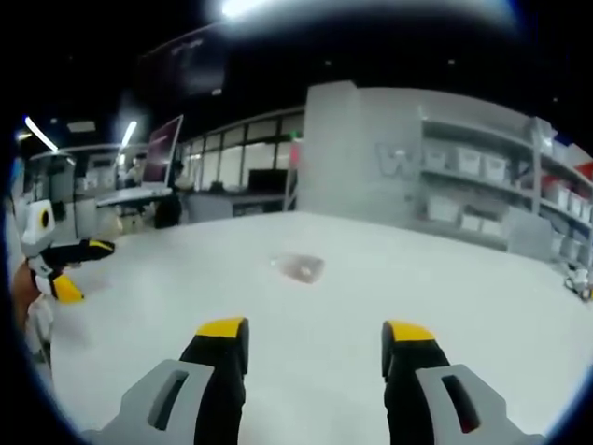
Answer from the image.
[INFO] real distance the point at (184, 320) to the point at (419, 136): 2.25 m
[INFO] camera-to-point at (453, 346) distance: 0.15 m
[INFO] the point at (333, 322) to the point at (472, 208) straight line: 2.82 m
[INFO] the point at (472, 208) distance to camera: 1.86 m
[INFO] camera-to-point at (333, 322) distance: 0.23 m
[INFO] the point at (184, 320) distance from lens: 0.20 m
